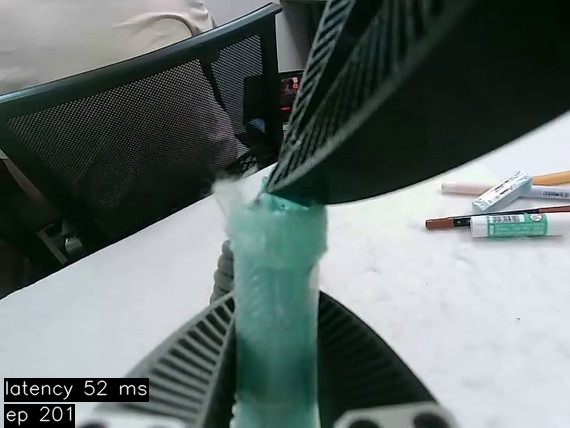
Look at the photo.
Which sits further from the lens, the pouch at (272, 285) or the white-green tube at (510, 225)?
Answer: white-green tube
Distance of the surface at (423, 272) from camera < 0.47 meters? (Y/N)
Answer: Y
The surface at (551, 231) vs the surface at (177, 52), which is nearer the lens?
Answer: surface at (551, 231)
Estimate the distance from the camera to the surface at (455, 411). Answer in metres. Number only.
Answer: 0.263
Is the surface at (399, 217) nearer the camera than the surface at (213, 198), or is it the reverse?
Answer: surface at (399, 217)
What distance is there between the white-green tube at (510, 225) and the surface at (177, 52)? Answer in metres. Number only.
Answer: 0.508
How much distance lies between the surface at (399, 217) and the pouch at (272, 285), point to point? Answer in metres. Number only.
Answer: 0.359
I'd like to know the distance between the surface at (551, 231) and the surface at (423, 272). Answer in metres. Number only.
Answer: 0.114
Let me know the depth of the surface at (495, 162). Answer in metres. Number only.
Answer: 0.472
